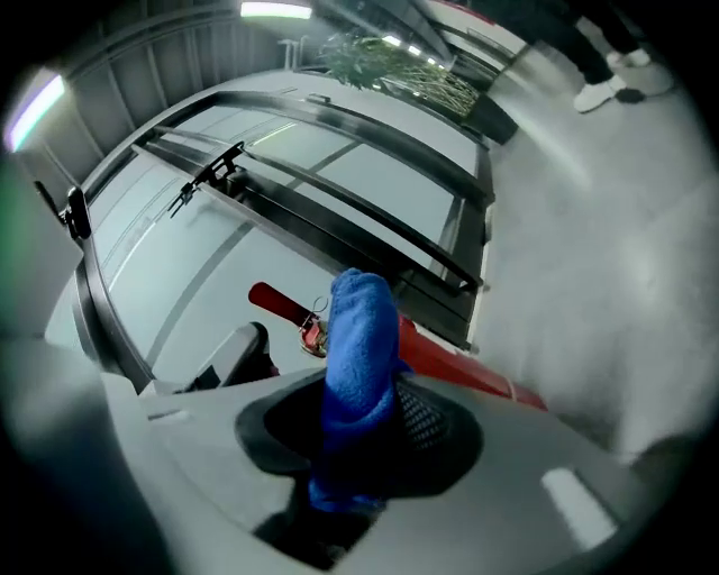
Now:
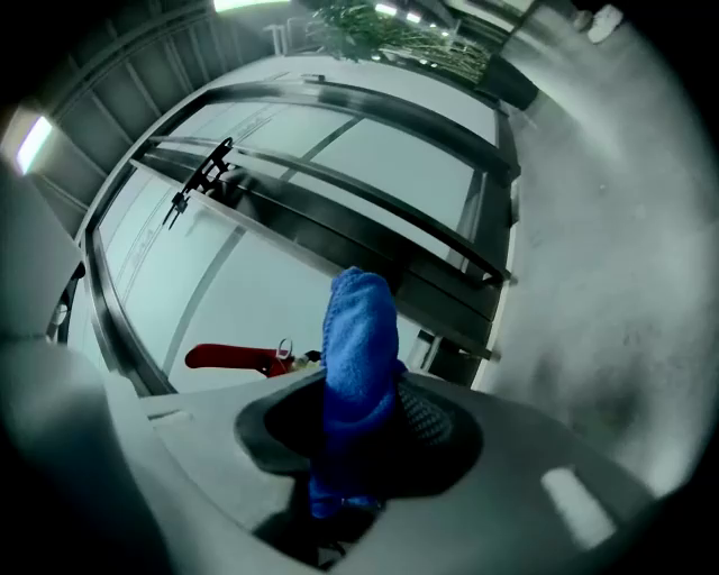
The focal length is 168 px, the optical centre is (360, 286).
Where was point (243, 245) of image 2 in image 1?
[247, 241]
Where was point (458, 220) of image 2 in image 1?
[439, 237]
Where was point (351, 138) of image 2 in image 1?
[351, 160]
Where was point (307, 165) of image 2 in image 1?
[313, 177]
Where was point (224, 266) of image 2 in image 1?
[225, 259]
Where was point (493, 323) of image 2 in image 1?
[470, 324]
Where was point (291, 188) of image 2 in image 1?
[296, 195]
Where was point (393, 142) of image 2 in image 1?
[387, 166]
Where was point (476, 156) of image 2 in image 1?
[457, 185]
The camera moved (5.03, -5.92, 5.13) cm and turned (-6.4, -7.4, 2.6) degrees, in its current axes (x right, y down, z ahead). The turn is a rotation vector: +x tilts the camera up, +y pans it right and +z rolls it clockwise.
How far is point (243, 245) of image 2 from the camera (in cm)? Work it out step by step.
In image 1: (247, 241)
Lens distortion: too large to triangulate
Estimated depth ≈ 46.0 cm
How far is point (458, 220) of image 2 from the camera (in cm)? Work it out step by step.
In image 1: (439, 237)
Lens distortion: too large to triangulate
Estimated depth ≈ 55.0 cm
